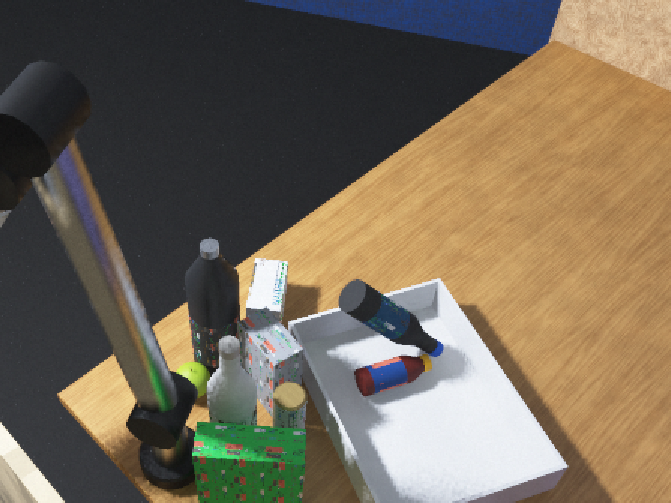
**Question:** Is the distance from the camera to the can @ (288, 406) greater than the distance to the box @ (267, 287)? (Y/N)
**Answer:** N

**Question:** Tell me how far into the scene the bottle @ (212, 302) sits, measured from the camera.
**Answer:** 120 centimeters

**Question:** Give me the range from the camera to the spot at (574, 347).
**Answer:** 148 centimeters

